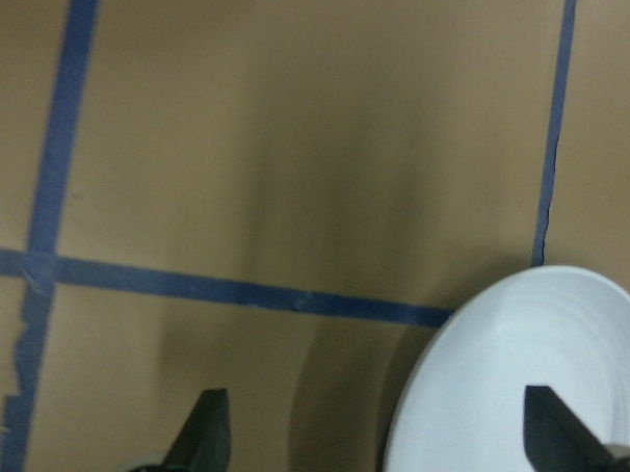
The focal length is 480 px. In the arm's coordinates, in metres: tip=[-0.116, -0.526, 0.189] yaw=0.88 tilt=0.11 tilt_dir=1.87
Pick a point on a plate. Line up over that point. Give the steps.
Plate: at (557, 326)
Where the gripper would land: (354, 343)
Error right in the picture ~ 0.115 m
Error up in the picture ~ -0.003 m
Picture right, in the arm's axes = (cos(yaw), sin(yaw)) = (cos(0.88), sin(0.88)) = (0.637, 0.771)
Picture up, in the arm's axes = (-sin(yaw), cos(yaw)) = (-0.771, 0.637)
Move = error right * picture right + error up * picture up = 0.115 * (0.637, 0.771) + (-0.003) * (-0.771, 0.637) = (0.076, 0.087) m
Goal = tip + move = (-0.116, -0.526) + (0.076, 0.087) = (-0.040, -0.439) m
Distance to move = sqrt(0.076**2 + 0.087**2) = 0.116 m
Lined up before the move (within 0.02 m)? 0.116 >= 0.02, so no
